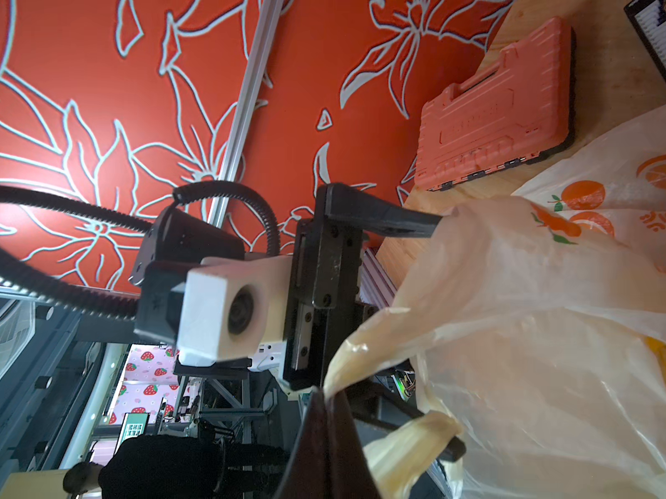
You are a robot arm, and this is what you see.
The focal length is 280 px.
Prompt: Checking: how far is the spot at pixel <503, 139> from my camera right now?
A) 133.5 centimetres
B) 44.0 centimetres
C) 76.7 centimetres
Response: B

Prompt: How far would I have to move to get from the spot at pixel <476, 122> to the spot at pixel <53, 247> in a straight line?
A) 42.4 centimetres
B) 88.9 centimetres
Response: B

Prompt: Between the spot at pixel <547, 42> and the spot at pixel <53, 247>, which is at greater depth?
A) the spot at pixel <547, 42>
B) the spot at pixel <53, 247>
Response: B

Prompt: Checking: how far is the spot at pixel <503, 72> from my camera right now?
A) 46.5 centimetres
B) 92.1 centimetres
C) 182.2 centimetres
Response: A

